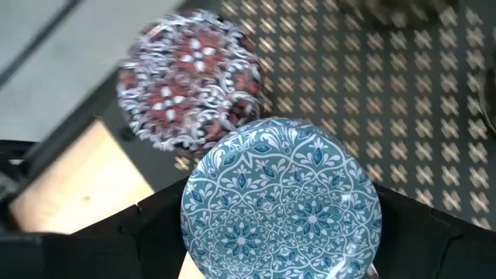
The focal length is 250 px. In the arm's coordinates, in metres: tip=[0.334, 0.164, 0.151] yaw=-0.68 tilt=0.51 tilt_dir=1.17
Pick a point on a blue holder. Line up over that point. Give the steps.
Blue holder: at (280, 199)
Where the gripper would land: (273, 186)
Offset right in the image ≈ 0.005 m
Offset up in the image ≈ -0.003 m
Image right, in the arm's axes = (cos(yaw), sin(yaw)) = (cos(-0.68), sin(-0.68)) = (0.778, -0.629)
Image up, in the arm's axes = (-sin(yaw), cos(yaw)) = (0.629, 0.778)
Move = offset right * image right + offset up * image up = 0.005 * (0.778, -0.629) + (-0.003) * (0.629, 0.778) = (0.002, -0.005) m
Target = tip + move = (0.334, 0.164) + (0.002, -0.005) = (0.336, 0.159) m
Length of the move = sqrt(0.002^2 + (-0.005)^2) = 0.005 m
Lined up already (within 0.02 m)? 0.005 < 0.02, so yes
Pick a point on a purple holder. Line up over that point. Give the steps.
Purple holder: at (192, 80)
Where the gripper would land: (273, 186)
Offset right in the image ≈ -0.030 m
Offset up in the image ≈ 0.042 m
Image right, in the arm's axes = (cos(yaw), sin(yaw)) = (cos(-0.68), sin(-0.68)) = (0.778, -0.629)
Image up, in the arm's axes = (-sin(yaw), cos(yaw)) = (0.629, 0.778)
Move = offset right * image right + offset up * image up = -0.030 * (0.778, -0.629) + 0.042 * (0.629, 0.778) = (0.003, 0.052) m
Target = tip + move = (0.334, 0.164) + (0.003, 0.052) = (0.337, 0.216) m
Length of the move = sqrt(0.003^2 + 0.052^2) = 0.052 m
Lined up already (within 0.02 m)? 0.052 >= 0.02, so no
